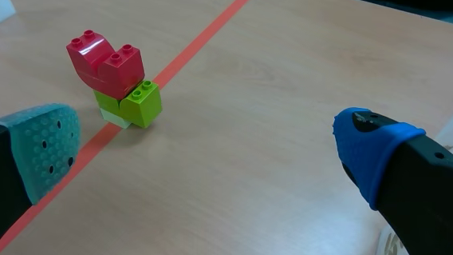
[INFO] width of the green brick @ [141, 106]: 5 cm
